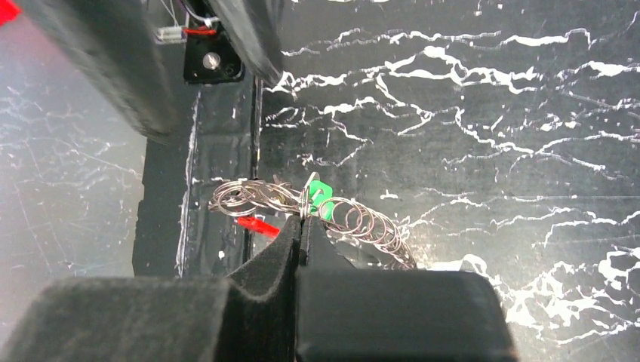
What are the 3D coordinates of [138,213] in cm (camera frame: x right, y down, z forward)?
(-19.2, 3.1, 34.2)

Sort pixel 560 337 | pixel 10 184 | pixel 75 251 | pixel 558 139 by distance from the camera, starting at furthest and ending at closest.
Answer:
1. pixel 10 184
2. pixel 75 251
3. pixel 558 139
4. pixel 560 337

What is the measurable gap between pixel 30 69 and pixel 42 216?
0.637 ft

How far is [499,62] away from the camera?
1.075 ft

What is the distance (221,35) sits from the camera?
1.220ft

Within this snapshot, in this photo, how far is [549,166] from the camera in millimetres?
301

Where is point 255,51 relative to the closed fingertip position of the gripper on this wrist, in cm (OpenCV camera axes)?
(-0.8, -5.0, -7.1)

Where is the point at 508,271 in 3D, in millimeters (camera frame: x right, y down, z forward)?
(166, 77, 286)

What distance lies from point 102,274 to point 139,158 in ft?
0.41

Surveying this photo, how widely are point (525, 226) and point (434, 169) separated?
0.310ft

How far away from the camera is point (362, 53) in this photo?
1.145 ft

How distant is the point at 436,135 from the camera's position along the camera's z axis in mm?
320

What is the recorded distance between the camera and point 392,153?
322mm

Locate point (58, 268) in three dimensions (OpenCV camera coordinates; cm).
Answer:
(-27.7, 8.9, 34.2)

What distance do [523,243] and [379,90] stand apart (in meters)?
0.20

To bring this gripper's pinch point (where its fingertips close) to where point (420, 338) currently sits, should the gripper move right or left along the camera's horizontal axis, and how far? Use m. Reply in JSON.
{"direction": "right", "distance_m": 0.017}

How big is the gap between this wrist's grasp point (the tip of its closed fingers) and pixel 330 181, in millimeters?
177

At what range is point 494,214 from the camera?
29.8cm

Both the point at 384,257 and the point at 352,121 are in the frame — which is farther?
the point at 352,121

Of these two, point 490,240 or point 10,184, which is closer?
point 490,240

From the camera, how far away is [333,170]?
32.6 centimetres

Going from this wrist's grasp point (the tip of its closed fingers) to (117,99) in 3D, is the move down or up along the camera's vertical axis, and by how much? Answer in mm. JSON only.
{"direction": "up", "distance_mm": 39}

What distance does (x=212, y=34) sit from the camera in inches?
14.72

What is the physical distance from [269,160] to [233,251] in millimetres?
98

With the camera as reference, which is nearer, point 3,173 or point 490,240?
point 490,240

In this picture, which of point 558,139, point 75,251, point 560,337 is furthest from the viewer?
point 75,251

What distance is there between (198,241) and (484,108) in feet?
1.03
